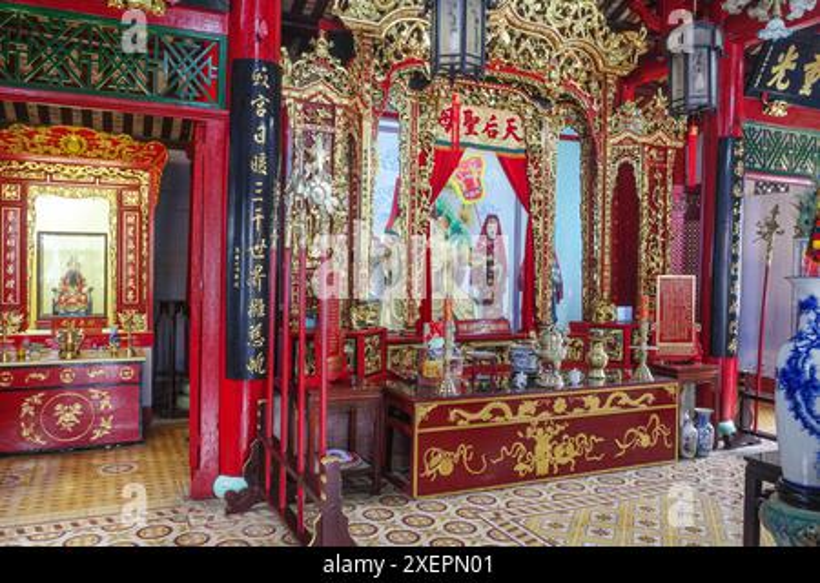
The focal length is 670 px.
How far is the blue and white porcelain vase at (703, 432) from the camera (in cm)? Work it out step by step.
Opposite edges: (703, 407), (706, 456)
Actual span ≈ 37.6 cm
Apparent span = √((706 - 703)² + (456 - 407)²) = 49 px
Distance from the camera = focal length × actual span / apparent span = 670 × 37.6 / 49 = 514.1 cm
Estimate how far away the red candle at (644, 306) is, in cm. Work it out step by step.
Opposite edges: (644, 294), (644, 321)
Actual span ≈ 24.1 cm
Apparent span = 321 - 294 = 27 px
Distance from the camera = focal length × actual span / apparent span = 670 × 24.1 / 27 = 598.0 cm
